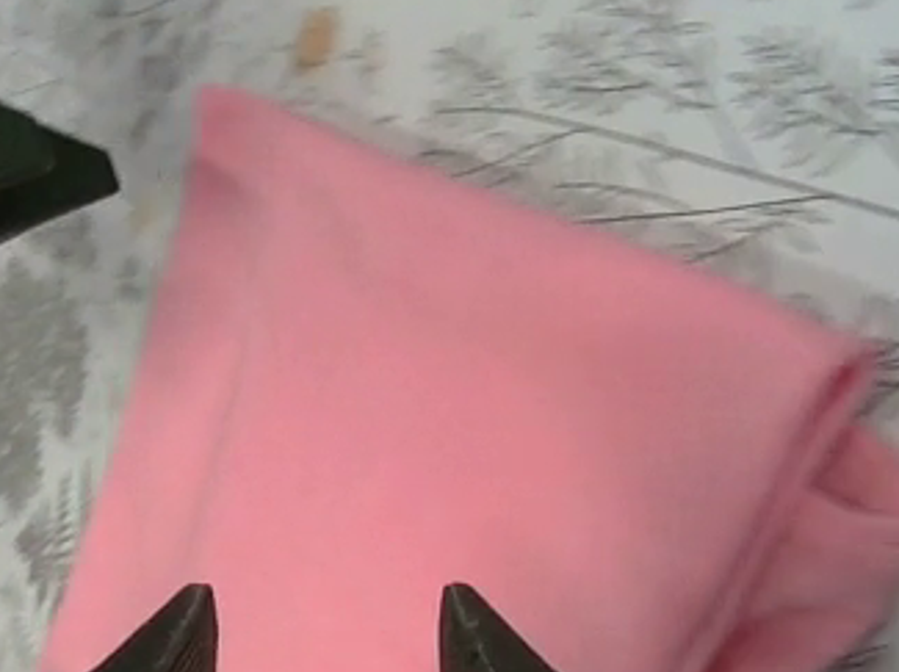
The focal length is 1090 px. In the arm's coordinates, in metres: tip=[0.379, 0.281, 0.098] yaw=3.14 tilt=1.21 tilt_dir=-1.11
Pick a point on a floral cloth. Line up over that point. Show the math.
Floral cloth: at (867, 51)
Spot straight below the gripper: (649, 605)
Offset right in the picture: about 0.038 m
Offset up in the picture: about 0.099 m
Picture right, in the arm's axes = (cos(yaw), sin(yaw)) = (cos(3.14), sin(3.14)) = (-1.000, 0.002)
Picture up, in the arm's axes = (-sin(yaw), cos(yaw)) = (-0.002, -1.000)
Move = offset right * picture right + offset up * picture up = 0.038 * (-1.000, 0.002) + 0.099 * (-0.002, -1.000) = (-0.038, -0.099) m
Goal = tip + move = (0.379, 0.281) + (-0.038, -0.099) = (0.341, 0.182) m
Length of the move = sqrt((-0.038)^2 + (-0.099)^2) = 0.106 m
Lined up before the move (within 0.02 m)? 0.106 >= 0.02, so no
